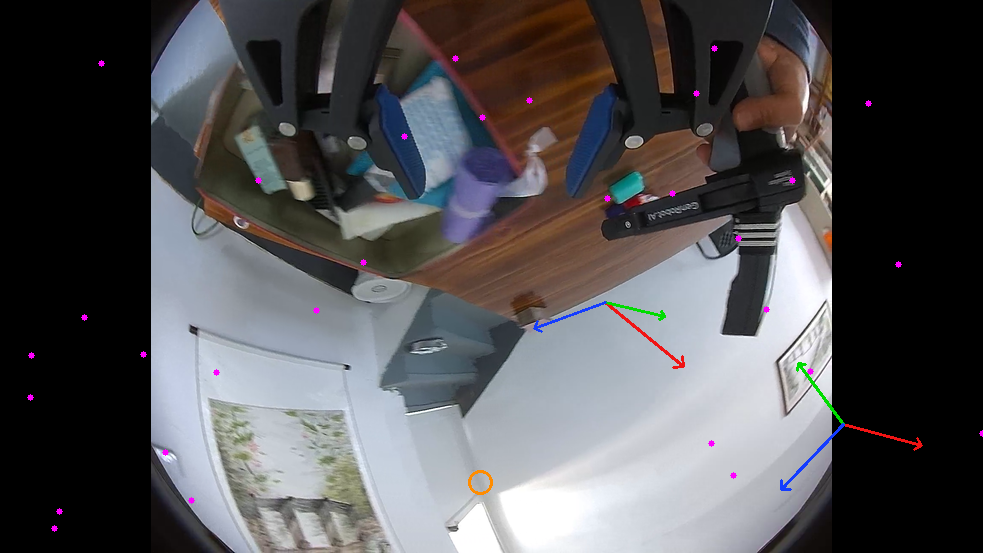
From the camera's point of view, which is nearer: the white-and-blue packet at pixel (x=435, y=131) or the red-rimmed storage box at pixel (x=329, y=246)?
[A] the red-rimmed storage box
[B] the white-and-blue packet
B
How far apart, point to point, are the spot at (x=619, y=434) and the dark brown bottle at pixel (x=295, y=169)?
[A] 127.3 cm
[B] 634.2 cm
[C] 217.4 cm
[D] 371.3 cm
C
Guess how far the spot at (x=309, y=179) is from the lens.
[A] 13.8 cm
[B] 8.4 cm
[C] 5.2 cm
A
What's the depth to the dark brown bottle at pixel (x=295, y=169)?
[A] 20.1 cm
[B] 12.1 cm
B
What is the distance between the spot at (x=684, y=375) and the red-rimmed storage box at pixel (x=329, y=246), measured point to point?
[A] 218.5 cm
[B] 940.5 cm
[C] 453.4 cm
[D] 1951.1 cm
A
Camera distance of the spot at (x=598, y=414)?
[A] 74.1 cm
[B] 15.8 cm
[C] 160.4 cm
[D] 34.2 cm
C
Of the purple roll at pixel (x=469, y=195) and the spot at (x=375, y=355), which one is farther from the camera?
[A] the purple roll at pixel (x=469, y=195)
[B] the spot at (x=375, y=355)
B
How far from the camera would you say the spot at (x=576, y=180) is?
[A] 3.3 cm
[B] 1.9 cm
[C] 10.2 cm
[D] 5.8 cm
C
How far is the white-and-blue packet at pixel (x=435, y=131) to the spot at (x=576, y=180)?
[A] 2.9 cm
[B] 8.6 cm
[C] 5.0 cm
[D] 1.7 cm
B
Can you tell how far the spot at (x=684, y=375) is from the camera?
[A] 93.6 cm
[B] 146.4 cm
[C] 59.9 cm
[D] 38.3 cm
B
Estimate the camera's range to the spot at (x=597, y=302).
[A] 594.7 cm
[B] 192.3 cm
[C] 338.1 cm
B
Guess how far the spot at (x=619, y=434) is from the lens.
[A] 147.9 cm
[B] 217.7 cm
A
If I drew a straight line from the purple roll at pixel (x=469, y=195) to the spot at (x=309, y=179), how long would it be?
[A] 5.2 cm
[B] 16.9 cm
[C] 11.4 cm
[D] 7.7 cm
C
